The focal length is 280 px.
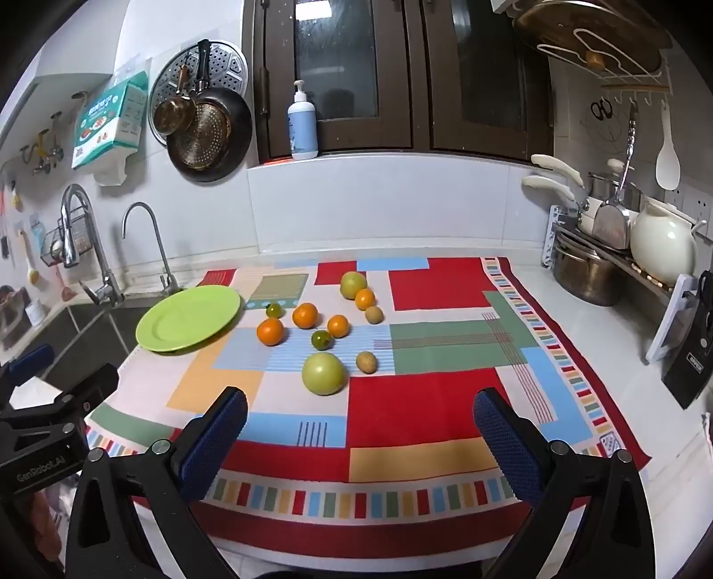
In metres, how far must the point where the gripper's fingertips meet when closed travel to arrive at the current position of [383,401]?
0.185

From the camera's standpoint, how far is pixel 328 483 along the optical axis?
0.699ft

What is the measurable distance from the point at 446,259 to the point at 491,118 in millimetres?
391

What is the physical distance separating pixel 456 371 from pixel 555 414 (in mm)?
144

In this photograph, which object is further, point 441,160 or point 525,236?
point 525,236

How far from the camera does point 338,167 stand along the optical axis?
52.9 centimetres

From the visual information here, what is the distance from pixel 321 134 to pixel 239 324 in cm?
46.0

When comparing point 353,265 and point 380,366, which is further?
point 353,265

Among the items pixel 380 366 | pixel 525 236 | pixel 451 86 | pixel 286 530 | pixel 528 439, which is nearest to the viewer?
pixel 528 439

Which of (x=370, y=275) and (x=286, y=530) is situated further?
(x=370, y=275)

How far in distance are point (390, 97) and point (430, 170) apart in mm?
208

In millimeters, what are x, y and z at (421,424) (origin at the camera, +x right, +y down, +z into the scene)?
(65, 124, 267)

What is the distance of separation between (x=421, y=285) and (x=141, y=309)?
703 mm

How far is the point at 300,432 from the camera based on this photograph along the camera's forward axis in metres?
0.264

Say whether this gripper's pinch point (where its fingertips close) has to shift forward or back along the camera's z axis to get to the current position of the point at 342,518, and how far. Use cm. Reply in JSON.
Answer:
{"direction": "forward", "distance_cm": 5.3}

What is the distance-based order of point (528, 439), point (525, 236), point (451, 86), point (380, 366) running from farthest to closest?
point (525, 236)
point (451, 86)
point (380, 366)
point (528, 439)

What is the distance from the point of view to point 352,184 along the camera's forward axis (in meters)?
0.548

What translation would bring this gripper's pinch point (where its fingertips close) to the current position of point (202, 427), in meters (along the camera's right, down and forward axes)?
(-0.052, 0.003, -0.057)

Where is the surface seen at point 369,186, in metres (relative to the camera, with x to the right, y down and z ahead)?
(0.020, -0.258, 0.551)

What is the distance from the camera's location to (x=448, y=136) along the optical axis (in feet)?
1.765

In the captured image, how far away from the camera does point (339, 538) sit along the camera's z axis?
0.165 meters

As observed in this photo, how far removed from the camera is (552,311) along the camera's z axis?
1.421 ft

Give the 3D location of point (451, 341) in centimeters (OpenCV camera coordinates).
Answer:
(13.2, 5.1, 38.1)

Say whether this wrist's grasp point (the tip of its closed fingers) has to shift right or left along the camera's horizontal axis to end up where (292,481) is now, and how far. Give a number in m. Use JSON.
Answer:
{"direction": "left", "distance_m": 0.065}

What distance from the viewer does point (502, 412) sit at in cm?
8.2

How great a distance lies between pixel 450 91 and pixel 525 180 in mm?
275

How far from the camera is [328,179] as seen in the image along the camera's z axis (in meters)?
0.542
